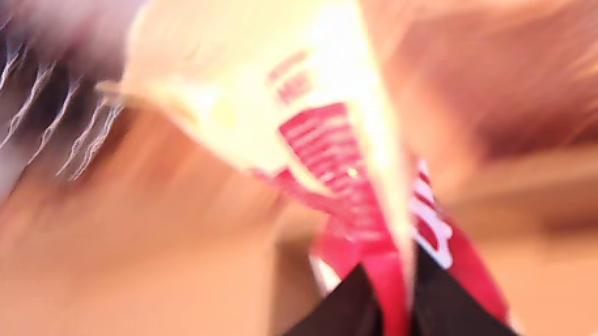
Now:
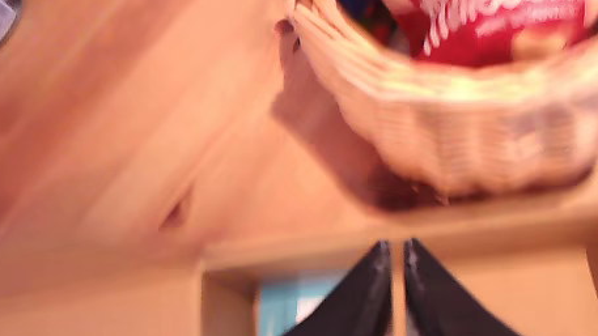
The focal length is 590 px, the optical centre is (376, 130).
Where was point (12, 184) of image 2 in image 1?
[148, 193]
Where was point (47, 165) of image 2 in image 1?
[174, 175]
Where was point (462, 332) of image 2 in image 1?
on the gripper
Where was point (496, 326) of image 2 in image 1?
on the gripper
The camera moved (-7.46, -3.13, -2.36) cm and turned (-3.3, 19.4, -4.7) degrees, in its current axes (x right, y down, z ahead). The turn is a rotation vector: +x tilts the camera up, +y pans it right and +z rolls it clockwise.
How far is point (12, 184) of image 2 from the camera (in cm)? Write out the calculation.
Match in image 1: (148, 193)
Lens distortion: small
Corrected for the turn = (148, 193) rotated by (3.3, -19.4, 4.7) degrees = (-131, 136)
Shift in x = -131 - 12 = -143 px
Pixels from centre = -131 - 376 = -507 px
Depth = (focal length * move right - pixels from centre * move ahead) / shift = (590 * (-7.46) - (-507) * (-2.36)) / (-143) = (-4401.4 - 1196.52) / (-143) = -5597.92 / (-143) = 39.1 cm
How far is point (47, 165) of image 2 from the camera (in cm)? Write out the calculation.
Match in image 1: (174, 175)
Lens distortion: small
Corrected for the turn = (174, 175) rotated by (3.3, -19.4, 4.7) degrees = (-91, 117)
Shift in x = -91 - 47 = -138 px
Pixels from centre = -91 - 376 = -467 px
Depth = (focal length * move right - pixels from centre * move ahead) / shift = (590 * (-7.46) - (-467) * (-2.36)) / (-138) = (-4401.4 - 1102.12) / (-138) = -5503.52 / (-138) = 39.9 cm
